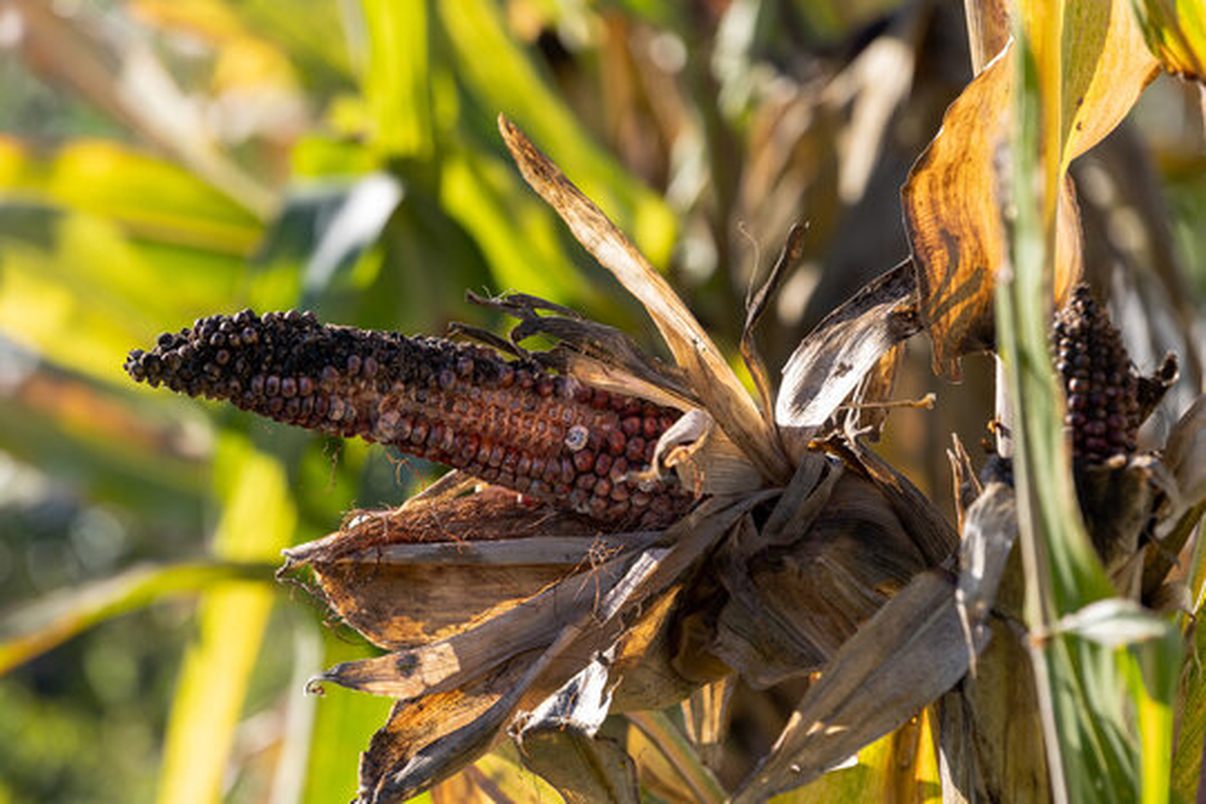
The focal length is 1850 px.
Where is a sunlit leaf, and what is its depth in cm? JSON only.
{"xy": [970, 219], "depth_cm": 52.3}
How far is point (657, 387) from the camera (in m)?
0.534
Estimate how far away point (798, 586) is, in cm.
53.3
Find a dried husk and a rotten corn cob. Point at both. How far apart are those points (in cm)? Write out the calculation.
Dried husk: pixel (447, 561), depth ≈ 54.8 cm
Rotten corn cob: pixel (429, 405), depth ≈ 50.6 cm
Difference across the image ≈ 4.6 cm
Depth difference = 54.8 - 50.6 = 4.2 cm
Straight-line distance = √(difference across the image² + depth difference²) = √(4.6² + 4.2²) = 6.2 cm
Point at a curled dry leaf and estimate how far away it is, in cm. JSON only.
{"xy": [655, 302], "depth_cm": 54.1}
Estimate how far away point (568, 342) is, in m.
0.530
